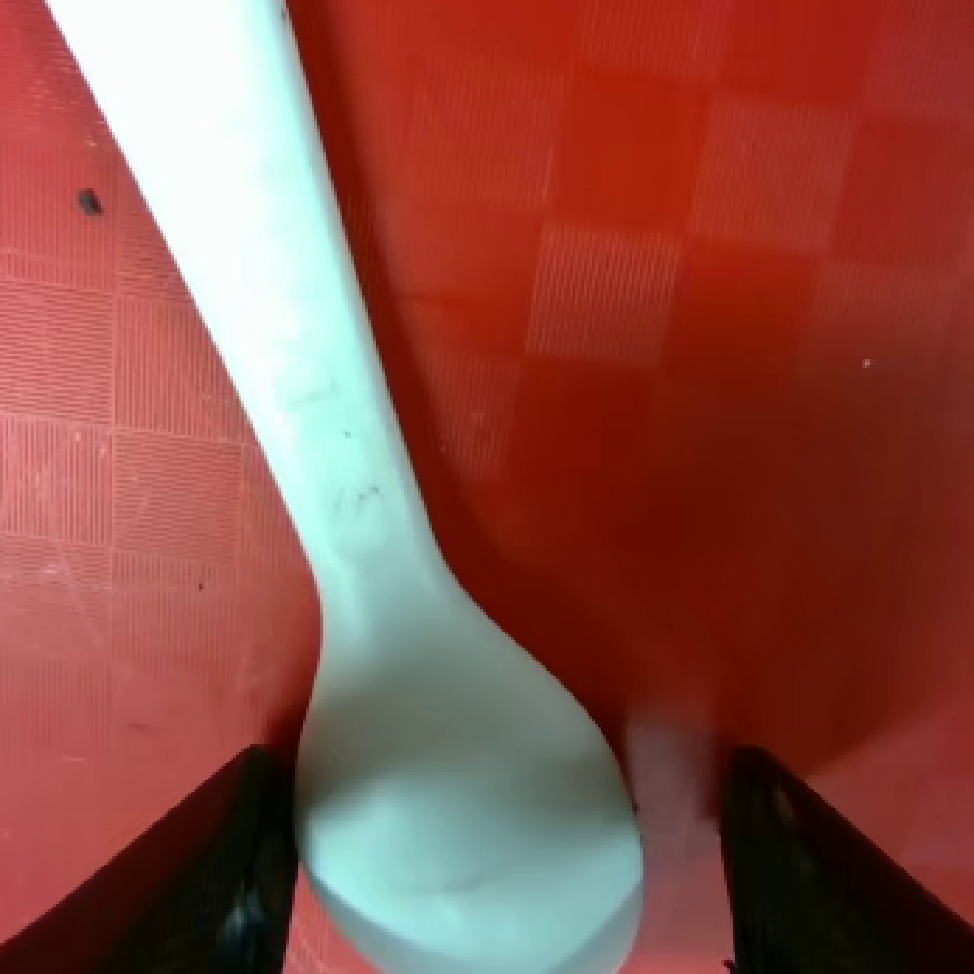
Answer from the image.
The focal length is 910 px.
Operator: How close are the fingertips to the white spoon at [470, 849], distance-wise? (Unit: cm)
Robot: About 0.7 centimeters from the white spoon at [470, 849].
